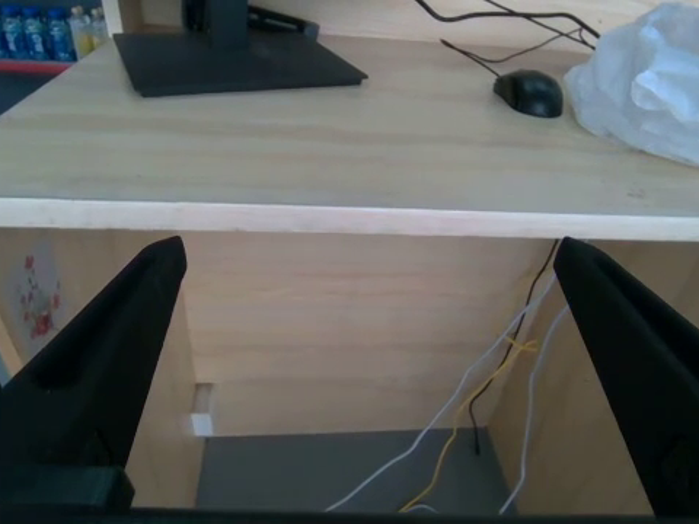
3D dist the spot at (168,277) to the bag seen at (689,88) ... 384 millimeters.
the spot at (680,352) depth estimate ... 93 millimeters.
